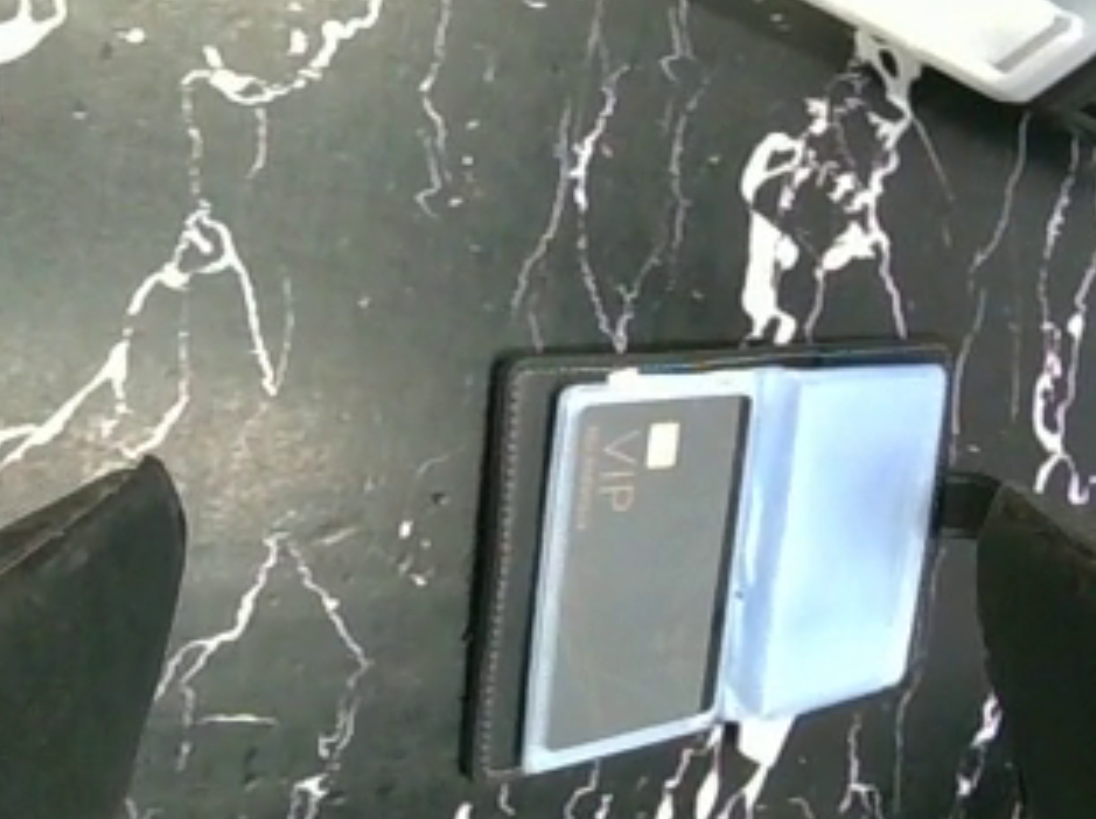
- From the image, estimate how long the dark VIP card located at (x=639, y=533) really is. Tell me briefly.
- Physically, the dark VIP card located at (x=639, y=533) is about 8.6 centimeters in length.
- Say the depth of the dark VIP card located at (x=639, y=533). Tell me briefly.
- From the lens, the dark VIP card located at (x=639, y=533) is about 32.9 centimeters away.
